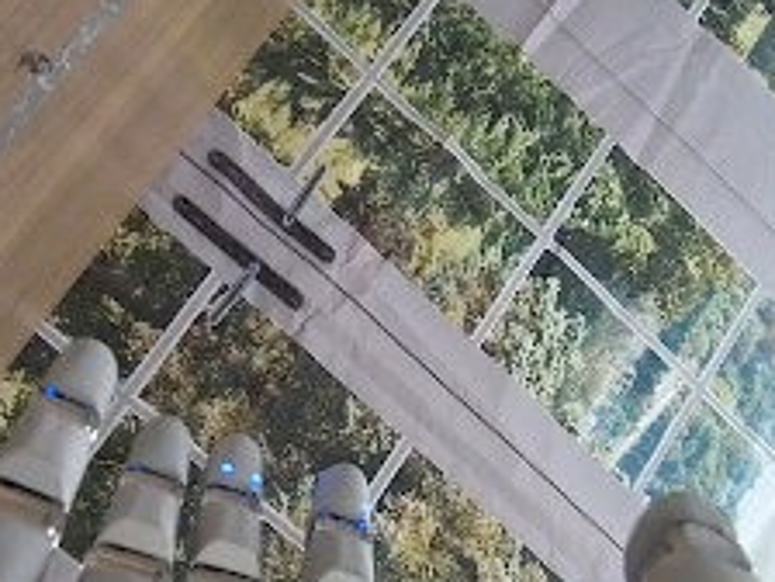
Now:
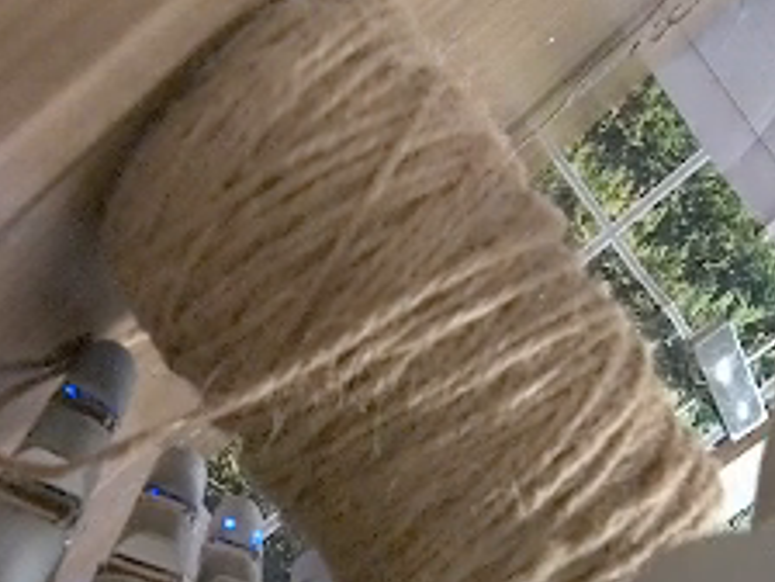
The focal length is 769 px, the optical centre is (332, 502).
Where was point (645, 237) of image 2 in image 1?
[406, 75]
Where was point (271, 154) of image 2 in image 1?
out of view
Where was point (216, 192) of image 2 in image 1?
out of view
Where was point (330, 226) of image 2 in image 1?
out of view
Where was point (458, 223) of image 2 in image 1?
out of view
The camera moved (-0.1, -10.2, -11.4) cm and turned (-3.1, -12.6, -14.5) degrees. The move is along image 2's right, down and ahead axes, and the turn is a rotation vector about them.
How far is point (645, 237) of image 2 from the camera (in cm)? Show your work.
In image 1: (406, 75)
Lens distortion: small, but non-square pixels can throw off triangulation
Depth by eye ≈ 73.0 cm
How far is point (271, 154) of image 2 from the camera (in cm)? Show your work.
In image 1: out of view, so can't triangulate
Depth by eye ≈ 11.0 cm
